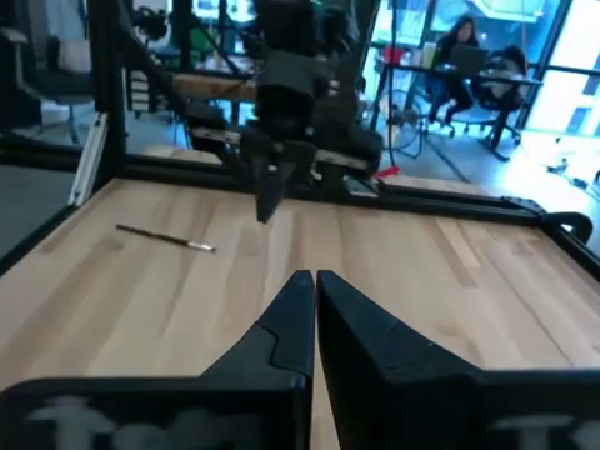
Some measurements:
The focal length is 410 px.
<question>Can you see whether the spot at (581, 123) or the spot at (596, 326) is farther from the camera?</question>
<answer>The spot at (581, 123) is the more distant one.</answer>
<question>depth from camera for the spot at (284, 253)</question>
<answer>I'd say 52.7cm.</answer>
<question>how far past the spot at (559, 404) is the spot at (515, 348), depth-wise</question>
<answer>By about 38.8cm.</answer>
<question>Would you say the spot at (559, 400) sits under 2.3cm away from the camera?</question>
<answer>nope</answer>
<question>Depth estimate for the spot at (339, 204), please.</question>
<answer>I'd say 68.4cm.</answer>
